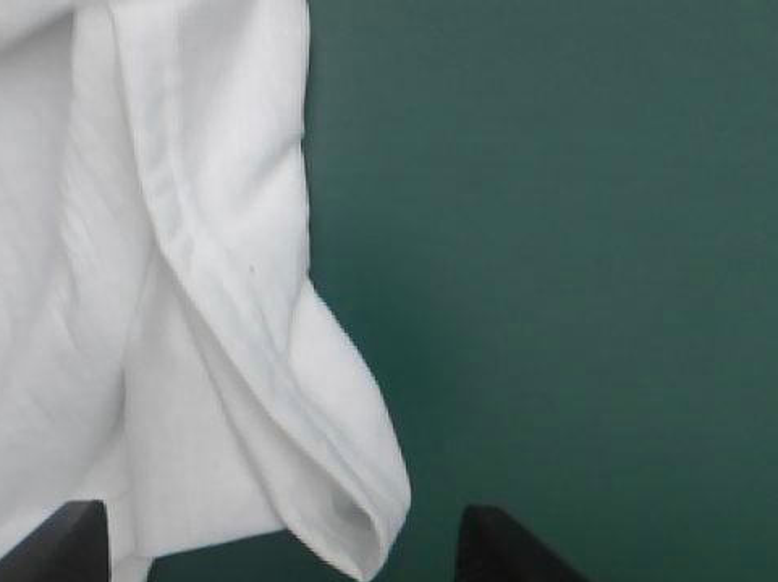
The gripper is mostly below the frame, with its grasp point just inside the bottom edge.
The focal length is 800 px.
(1) Check the distance from my fingertips to the T-shirt at (324, 469). (in inches)
Solution: 4.5 inches
